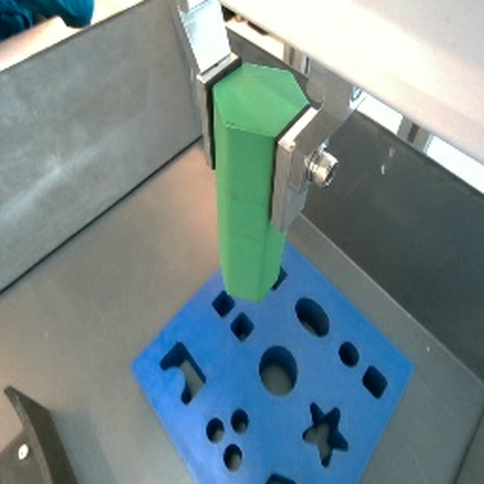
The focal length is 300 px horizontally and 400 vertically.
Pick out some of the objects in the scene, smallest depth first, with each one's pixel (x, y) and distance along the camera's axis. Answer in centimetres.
1. black metal bracket: [36, 454], 28.9 cm
2. blue shape sorting board: [297, 386], 32.2 cm

